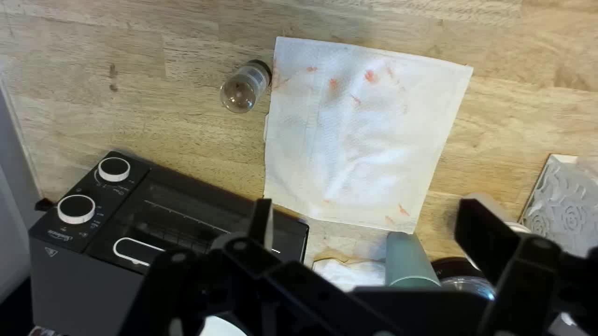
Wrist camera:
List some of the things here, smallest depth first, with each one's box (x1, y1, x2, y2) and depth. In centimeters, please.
1. clear glass jar: [220, 60, 271, 113], 40.9 cm
2. black toaster oven: [29, 151, 308, 336], 44.2 cm
3. silver embossed box: [520, 154, 598, 256], 49.3 cm
4. green cup: [385, 232, 441, 288], 52.9 cm
5. white paper towel: [264, 37, 472, 233], 53.1 cm
6. white cloth: [313, 259, 385, 292], 68.3 cm

